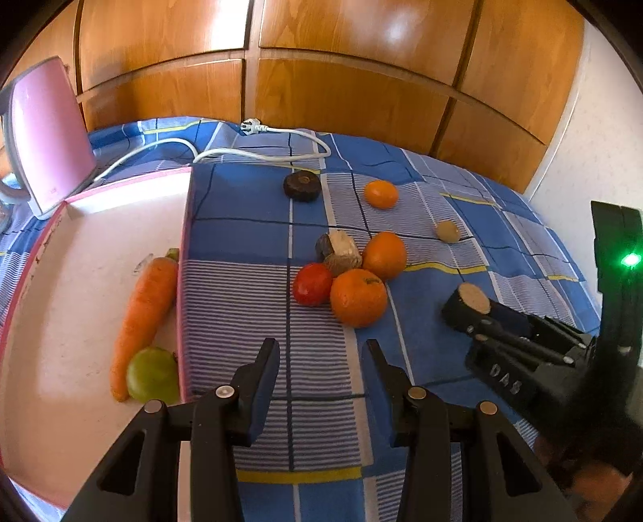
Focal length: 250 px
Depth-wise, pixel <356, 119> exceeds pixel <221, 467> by 336 mm.
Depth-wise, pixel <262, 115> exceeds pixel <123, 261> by 197 mm.
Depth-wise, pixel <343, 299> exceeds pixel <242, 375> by 63 mm.
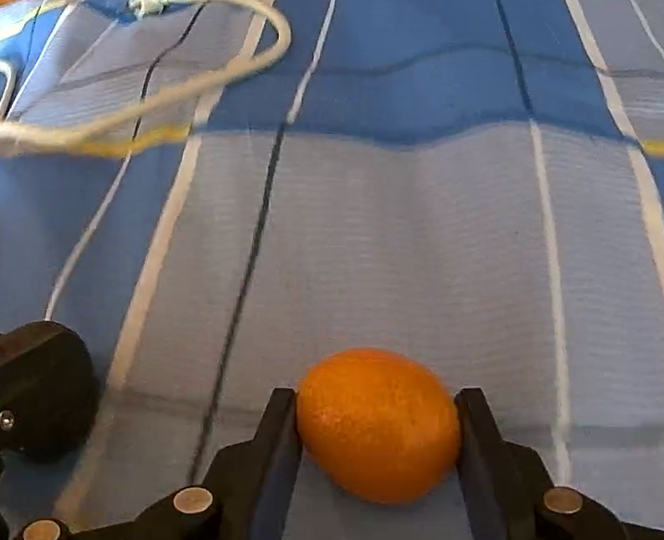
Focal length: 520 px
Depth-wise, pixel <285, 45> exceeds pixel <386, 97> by 37 mm.
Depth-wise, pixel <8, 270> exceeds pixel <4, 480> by 52 mm.
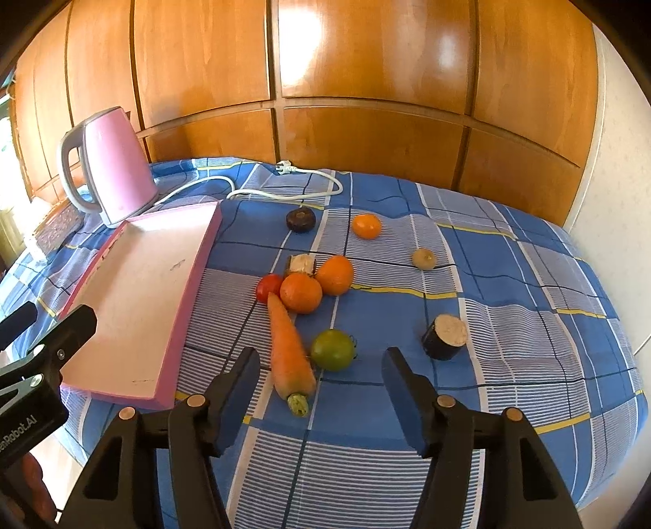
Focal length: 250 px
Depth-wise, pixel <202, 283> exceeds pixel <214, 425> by 196 mm.
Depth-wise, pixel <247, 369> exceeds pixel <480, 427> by 34 mm.
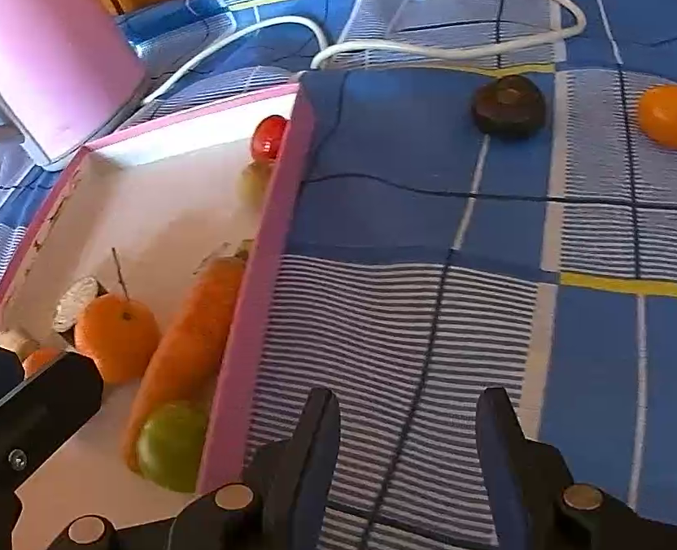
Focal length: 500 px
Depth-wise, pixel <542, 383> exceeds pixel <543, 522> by 91 mm.
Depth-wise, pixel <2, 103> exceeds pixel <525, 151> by 114 mm.
